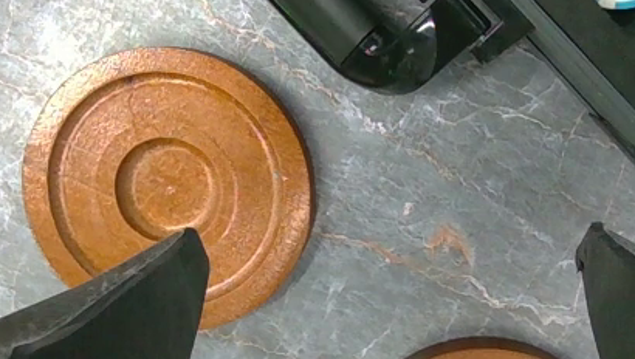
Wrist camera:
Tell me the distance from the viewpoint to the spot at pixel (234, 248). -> 262 millimeters.
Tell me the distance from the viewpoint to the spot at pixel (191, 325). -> 145 millimeters.
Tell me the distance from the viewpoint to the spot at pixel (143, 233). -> 268 millimeters.
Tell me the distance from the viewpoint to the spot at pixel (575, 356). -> 260 millimeters.
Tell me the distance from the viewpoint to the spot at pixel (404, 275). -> 263 millimeters.
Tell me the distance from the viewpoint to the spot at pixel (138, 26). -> 260 millimeters.
